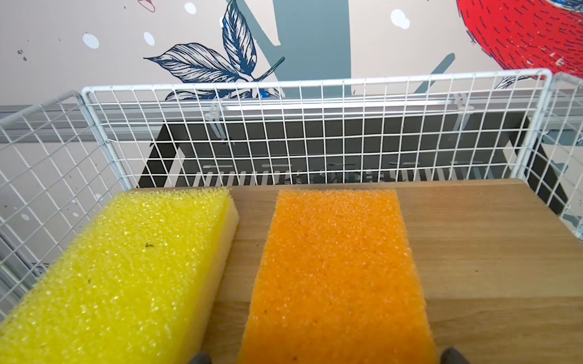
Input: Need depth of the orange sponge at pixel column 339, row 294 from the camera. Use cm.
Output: 11.0 centimetres
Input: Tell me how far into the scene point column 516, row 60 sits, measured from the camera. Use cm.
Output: 31.6 centimetres
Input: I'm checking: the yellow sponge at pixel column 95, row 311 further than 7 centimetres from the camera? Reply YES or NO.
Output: YES
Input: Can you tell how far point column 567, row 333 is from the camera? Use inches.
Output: 4.0 inches
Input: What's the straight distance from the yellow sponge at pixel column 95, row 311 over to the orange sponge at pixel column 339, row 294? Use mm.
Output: 93 millimetres
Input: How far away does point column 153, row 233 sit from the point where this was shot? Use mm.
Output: 150 millimetres
